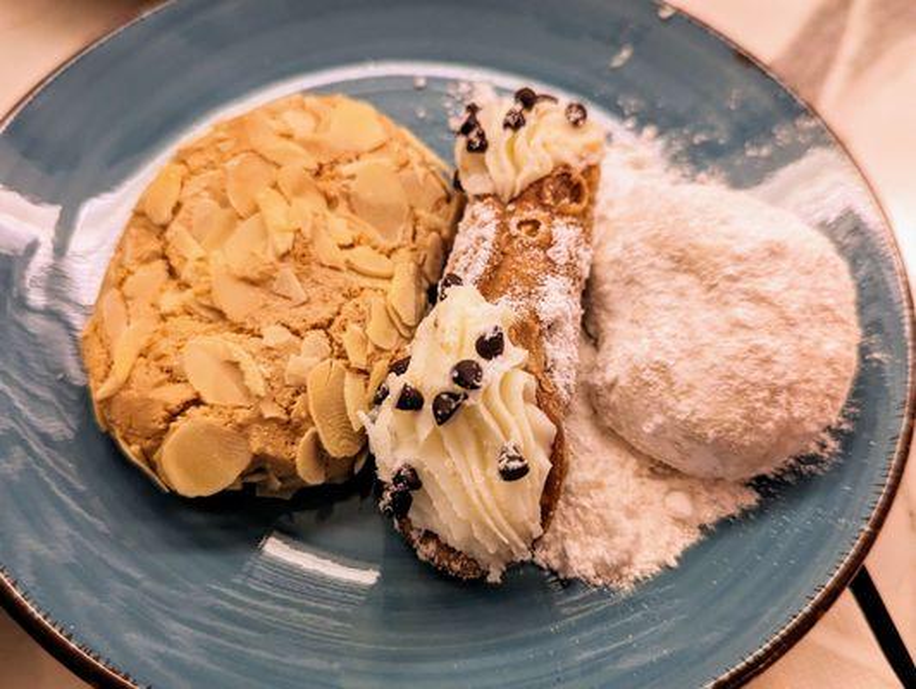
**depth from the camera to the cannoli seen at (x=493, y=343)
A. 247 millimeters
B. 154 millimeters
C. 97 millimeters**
A

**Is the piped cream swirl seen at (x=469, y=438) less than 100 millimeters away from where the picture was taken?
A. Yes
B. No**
B

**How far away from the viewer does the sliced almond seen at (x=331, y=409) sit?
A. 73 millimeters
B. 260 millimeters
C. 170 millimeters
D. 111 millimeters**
B

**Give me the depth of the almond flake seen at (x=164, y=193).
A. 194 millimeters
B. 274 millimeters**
B

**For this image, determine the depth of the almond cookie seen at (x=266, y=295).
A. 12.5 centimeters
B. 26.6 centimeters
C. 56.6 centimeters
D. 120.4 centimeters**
B

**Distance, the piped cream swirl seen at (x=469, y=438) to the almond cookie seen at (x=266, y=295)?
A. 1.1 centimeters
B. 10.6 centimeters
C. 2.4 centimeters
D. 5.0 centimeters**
D

